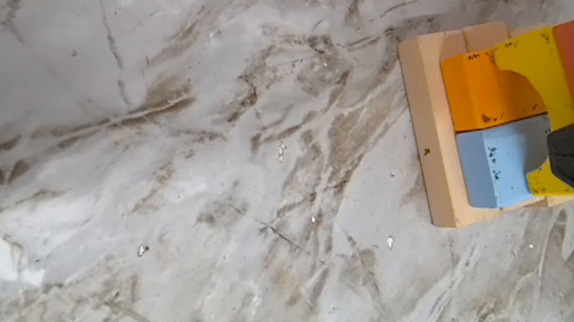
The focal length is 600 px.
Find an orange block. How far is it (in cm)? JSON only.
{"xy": [492, 95], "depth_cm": 23.6}
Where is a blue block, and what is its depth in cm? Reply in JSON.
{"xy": [504, 150], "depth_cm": 23.3}
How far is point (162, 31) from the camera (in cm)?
22.3
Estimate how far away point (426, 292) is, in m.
0.250
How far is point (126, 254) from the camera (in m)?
0.208
